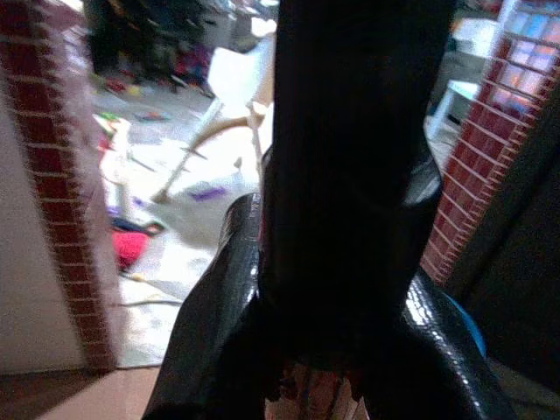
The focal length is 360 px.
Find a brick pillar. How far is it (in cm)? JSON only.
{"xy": [520, 80], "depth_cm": 73.8}
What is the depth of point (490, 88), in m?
0.81
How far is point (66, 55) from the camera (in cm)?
53.5
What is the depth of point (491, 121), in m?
0.81
